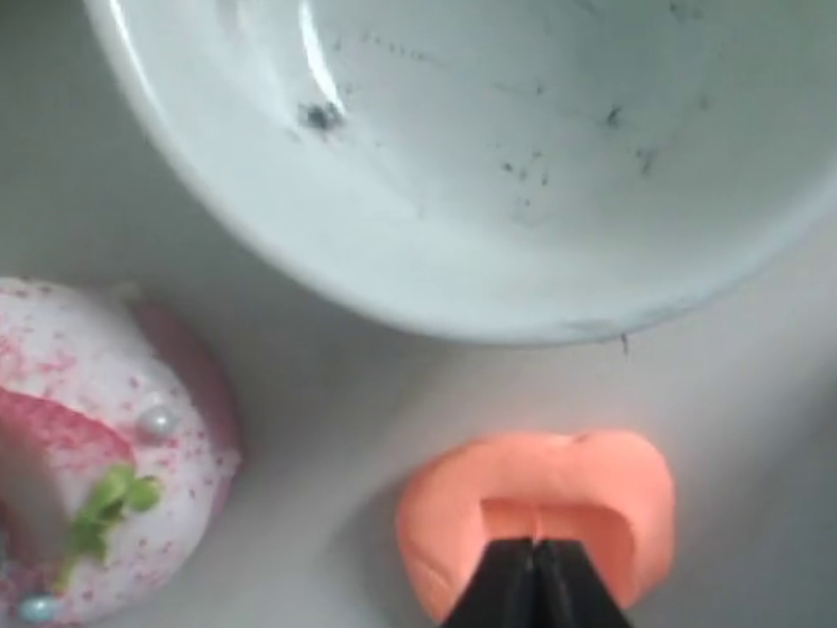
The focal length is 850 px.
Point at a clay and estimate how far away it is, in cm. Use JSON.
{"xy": [438, 528], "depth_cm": 17.8}
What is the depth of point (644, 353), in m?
0.191
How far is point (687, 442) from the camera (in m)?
0.195
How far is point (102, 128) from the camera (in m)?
0.176
